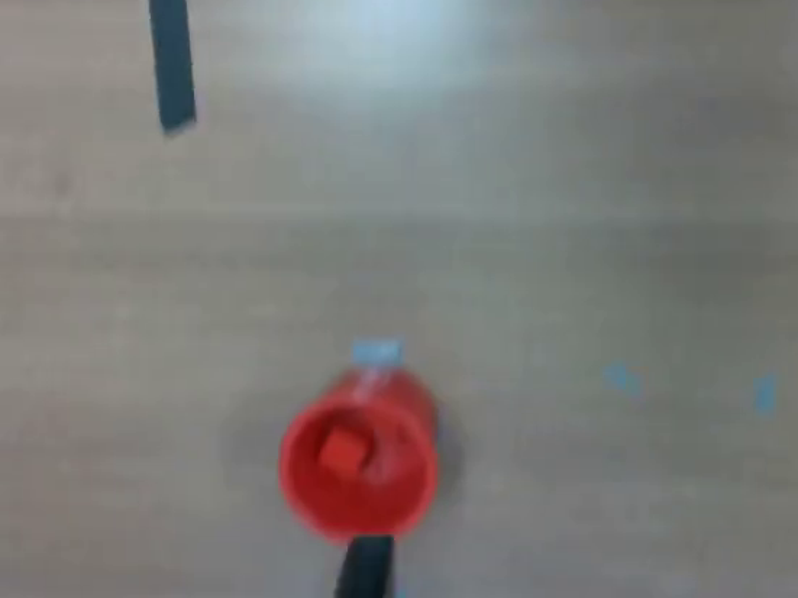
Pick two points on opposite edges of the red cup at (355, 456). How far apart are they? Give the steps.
True span ≈ 9.4 cm
Opposite edges: (280, 456), (438, 456)
Apparent span = 438 − 280 = 158 px
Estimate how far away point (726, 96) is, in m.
0.53
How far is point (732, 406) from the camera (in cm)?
57.8
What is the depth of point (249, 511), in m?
0.62
